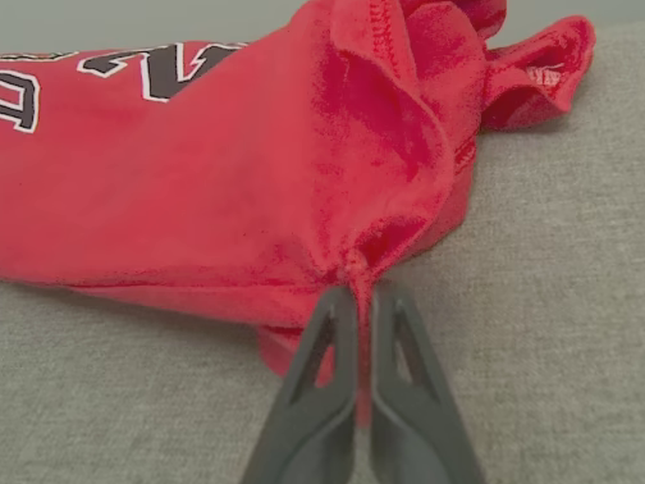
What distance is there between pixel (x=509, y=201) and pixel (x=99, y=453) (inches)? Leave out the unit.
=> 4.8
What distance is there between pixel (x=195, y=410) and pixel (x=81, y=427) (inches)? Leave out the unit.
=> 1.2
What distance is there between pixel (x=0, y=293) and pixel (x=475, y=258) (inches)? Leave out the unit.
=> 6.1
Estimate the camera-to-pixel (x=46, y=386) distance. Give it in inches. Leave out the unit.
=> 6.7
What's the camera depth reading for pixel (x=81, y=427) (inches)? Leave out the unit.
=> 6.1
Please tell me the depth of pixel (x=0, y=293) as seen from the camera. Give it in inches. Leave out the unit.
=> 8.4
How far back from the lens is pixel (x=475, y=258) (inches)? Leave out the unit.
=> 6.2
